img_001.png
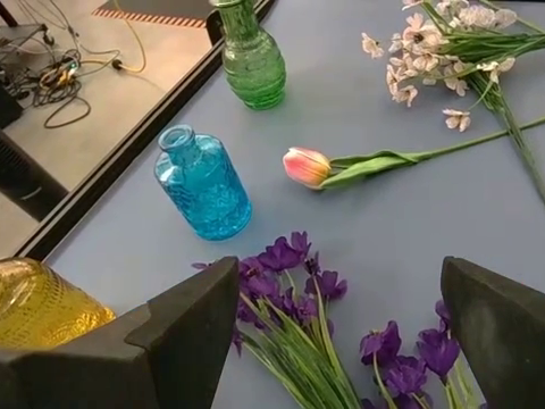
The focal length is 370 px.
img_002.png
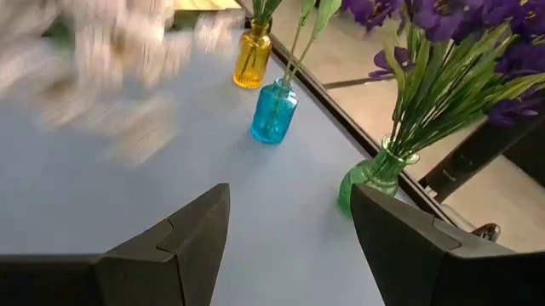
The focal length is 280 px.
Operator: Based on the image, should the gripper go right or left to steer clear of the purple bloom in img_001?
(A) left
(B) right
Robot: A
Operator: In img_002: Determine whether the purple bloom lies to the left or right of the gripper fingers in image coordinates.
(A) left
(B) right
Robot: B
